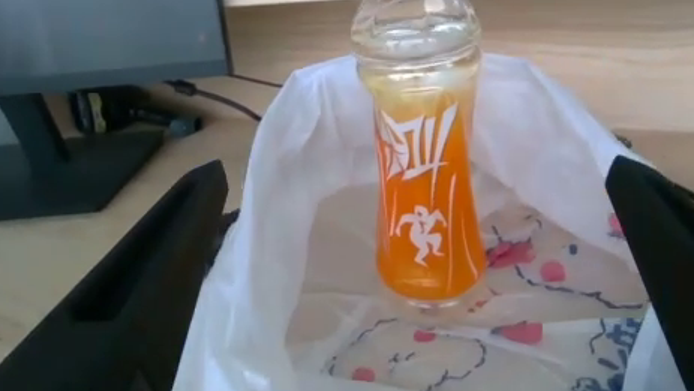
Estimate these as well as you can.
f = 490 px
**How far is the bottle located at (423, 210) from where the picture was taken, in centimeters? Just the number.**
25.7

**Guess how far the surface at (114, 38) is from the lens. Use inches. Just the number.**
18.4

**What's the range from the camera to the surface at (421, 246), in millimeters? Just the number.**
268

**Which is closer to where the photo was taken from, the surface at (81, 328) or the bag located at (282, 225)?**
surface at (81, 328)

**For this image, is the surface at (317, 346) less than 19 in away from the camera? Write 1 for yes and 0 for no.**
1

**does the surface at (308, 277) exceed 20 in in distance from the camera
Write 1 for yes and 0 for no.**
0

